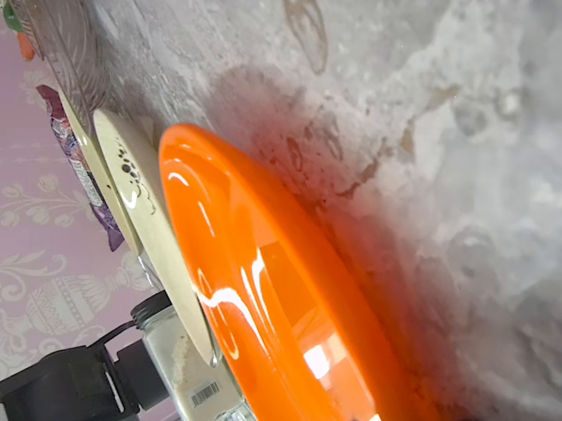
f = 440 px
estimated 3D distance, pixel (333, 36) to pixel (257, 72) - 0.04 m
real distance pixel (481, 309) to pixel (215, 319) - 0.15 m
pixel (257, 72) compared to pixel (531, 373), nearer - pixel (531, 373)
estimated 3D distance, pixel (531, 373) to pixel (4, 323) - 0.81 m
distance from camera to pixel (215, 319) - 0.20 m
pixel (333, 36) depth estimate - 0.08 m
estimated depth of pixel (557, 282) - 0.05 m
